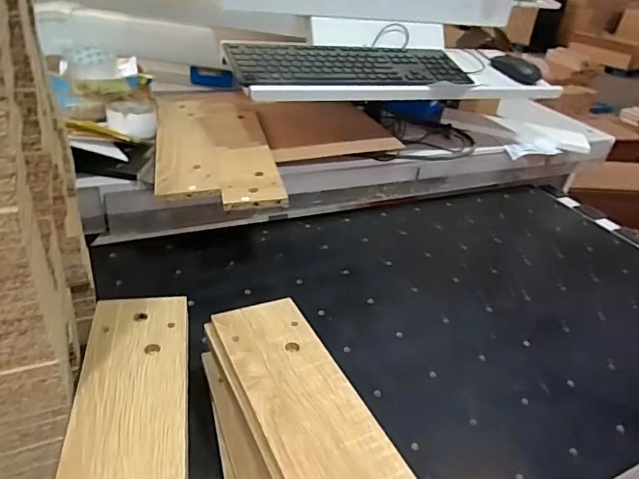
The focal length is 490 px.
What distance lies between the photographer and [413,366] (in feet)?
2.044

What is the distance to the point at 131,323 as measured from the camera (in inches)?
19.23

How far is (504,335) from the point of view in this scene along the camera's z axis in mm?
682

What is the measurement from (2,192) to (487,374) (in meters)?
0.557

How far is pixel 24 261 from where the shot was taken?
328 millimetres

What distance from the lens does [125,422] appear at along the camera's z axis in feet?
1.305

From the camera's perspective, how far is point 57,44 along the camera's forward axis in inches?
39.16

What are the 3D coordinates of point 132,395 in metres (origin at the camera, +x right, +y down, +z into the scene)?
(-0.162, 0.135, 0.420)

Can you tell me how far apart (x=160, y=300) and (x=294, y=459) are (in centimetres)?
23.1

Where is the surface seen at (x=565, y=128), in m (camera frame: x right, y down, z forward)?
(0.579, -0.261, 1.144)

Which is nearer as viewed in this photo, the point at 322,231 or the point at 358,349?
the point at 358,349

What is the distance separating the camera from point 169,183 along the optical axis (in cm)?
68.6

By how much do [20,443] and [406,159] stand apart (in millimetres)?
734

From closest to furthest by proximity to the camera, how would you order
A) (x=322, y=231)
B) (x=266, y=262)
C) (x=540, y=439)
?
(x=540, y=439)
(x=266, y=262)
(x=322, y=231)

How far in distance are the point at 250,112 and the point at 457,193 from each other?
47.3 cm

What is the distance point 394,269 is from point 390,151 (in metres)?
0.221

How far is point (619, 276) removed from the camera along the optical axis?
852 millimetres

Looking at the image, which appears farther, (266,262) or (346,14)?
(346,14)

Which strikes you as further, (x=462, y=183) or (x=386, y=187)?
(x=462, y=183)

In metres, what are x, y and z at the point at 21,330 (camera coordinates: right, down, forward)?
(-0.217, 0.066, 0.355)

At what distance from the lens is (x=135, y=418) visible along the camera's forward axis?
40.2 centimetres

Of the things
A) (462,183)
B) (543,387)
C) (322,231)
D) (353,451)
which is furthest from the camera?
(462,183)

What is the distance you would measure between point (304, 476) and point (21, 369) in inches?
9.04
